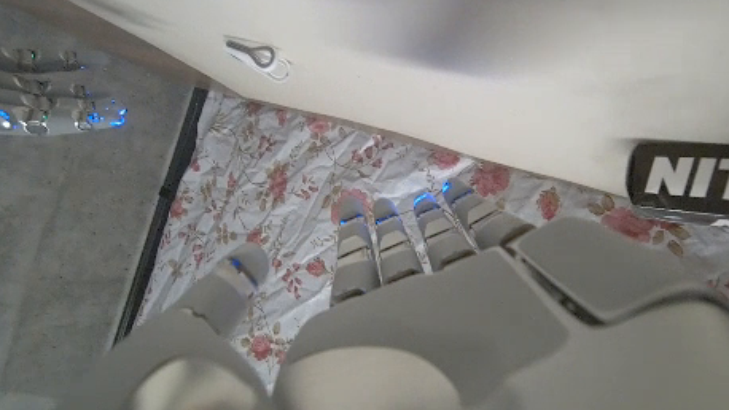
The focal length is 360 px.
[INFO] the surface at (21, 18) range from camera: 76.0 cm
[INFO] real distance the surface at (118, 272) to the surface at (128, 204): 17.1 cm
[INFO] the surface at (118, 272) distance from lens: 100.9 cm
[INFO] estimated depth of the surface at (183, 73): 76.6 cm
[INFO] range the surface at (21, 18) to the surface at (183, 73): 32.4 cm
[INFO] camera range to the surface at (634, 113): 19.5 cm
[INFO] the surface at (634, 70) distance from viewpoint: 15.6 cm
